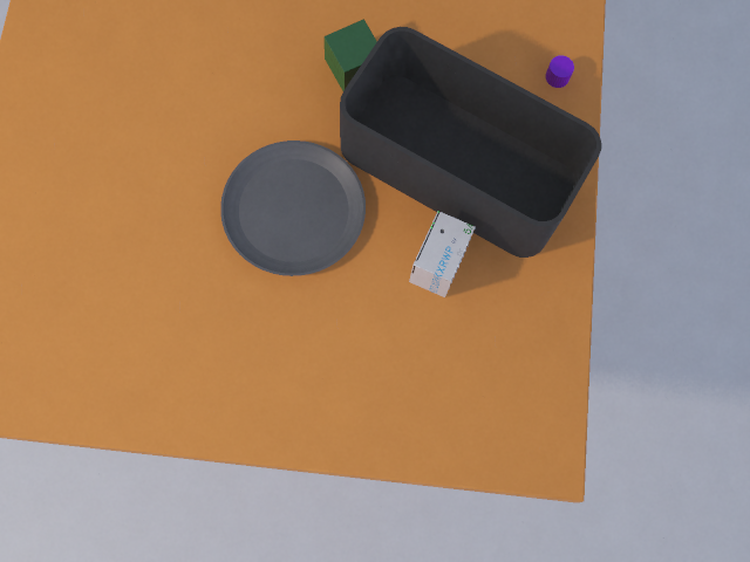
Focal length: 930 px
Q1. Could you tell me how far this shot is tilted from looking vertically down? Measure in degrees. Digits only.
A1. 17

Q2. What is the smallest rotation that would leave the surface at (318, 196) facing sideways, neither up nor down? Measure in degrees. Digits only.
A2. 90

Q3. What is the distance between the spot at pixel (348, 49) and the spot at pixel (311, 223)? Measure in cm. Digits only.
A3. 18

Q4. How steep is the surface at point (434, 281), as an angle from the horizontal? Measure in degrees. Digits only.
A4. 90

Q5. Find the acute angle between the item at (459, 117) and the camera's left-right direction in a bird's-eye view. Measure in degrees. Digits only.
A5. 31

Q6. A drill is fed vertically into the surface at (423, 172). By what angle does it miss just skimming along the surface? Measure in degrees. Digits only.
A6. 0

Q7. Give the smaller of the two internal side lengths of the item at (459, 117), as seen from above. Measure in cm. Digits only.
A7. 11

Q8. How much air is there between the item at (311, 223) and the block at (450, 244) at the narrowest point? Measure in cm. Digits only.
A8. 6

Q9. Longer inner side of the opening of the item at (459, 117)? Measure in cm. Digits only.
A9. 23

